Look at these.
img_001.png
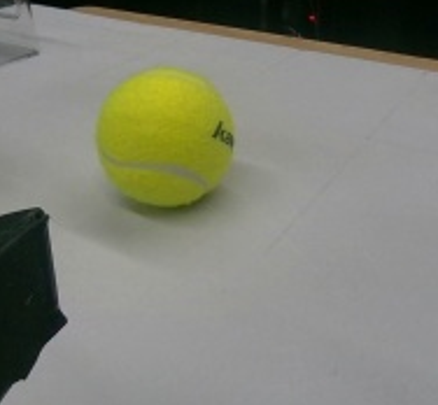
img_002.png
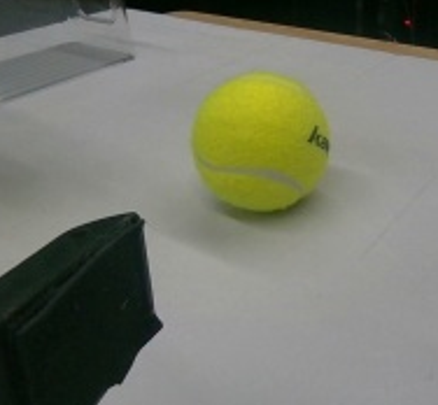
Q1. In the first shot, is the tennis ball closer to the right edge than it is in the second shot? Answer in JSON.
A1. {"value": "no"}

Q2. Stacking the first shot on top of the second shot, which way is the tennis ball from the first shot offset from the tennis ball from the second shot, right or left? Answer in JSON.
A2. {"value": "left"}

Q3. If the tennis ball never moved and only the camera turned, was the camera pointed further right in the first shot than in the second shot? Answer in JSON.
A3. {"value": "yes"}

